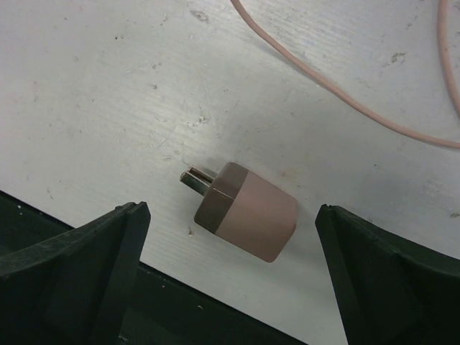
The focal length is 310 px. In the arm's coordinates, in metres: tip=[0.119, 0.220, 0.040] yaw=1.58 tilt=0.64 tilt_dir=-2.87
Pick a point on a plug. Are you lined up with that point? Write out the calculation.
Plug: pixel (248, 211)
Spot straight below the gripper: (232, 210)
Gap right in the image ≈ 0.008 m
Gap up in the image ≈ 0.002 m
Image right, in the arm's axes = (cos(yaw), sin(yaw)) = (cos(1.58), sin(1.58)) = (-0.009, 1.000)
Image up, in the arm's axes = (-sin(yaw), cos(yaw)) = (-1.000, -0.009)
Move = gap right × image right + gap up × image up = 0.008 × (-0.009, 1.000) + 0.002 × (-1.000, -0.009) = (-0.002, 0.008) m
Target = tip + move = (0.119, 0.220) + (-0.002, 0.008) = (0.117, 0.228) m
Length of the move = √((-0.002)² + 0.008²) = 0.008 m
Lined up (within 0.02 m)? 0.008 < 0.02, so yes
